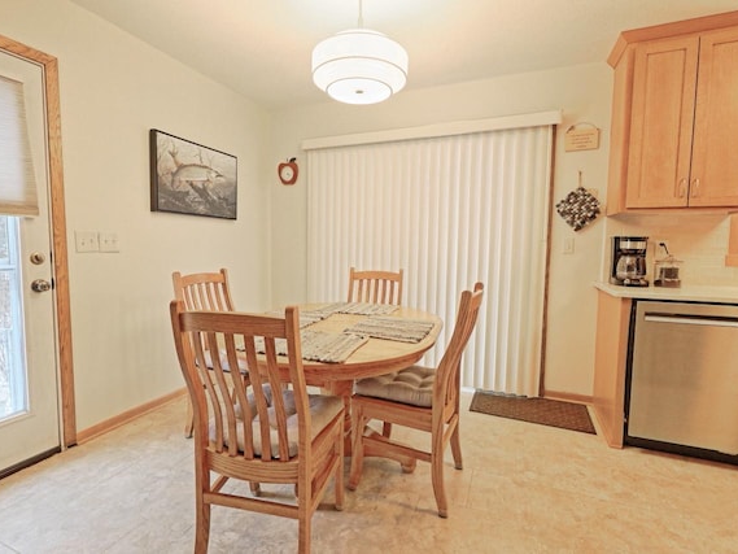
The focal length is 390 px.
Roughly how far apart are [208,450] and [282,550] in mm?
485

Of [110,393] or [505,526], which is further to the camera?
[110,393]

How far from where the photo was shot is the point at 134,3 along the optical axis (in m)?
1.97

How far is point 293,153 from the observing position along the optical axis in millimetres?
3526

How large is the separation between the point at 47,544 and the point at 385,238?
8.63 ft

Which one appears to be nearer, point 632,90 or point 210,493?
point 210,493

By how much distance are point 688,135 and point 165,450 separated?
3.34 meters

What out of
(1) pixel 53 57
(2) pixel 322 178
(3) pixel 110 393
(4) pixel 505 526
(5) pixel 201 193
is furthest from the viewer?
(2) pixel 322 178

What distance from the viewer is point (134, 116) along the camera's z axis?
2345 mm

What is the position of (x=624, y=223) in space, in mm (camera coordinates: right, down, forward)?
(1672, -349, 2593)

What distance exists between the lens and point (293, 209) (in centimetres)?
359

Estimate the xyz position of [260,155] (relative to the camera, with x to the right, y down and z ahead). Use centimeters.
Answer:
(-100, -112, 353)

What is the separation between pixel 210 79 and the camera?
291cm

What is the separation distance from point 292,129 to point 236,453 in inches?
117

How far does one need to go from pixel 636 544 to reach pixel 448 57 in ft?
8.89

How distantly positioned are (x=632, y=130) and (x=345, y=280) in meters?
2.25

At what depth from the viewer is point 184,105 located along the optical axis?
270 cm

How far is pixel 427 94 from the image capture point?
3032 millimetres

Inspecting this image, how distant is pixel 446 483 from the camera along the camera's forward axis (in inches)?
72.3

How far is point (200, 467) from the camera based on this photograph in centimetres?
129

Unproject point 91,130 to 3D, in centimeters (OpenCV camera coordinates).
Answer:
(-154, -81, 210)

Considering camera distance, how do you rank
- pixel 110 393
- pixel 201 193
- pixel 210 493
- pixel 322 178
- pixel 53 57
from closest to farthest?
pixel 210 493 < pixel 53 57 < pixel 110 393 < pixel 201 193 < pixel 322 178

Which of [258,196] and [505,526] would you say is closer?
[505,526]
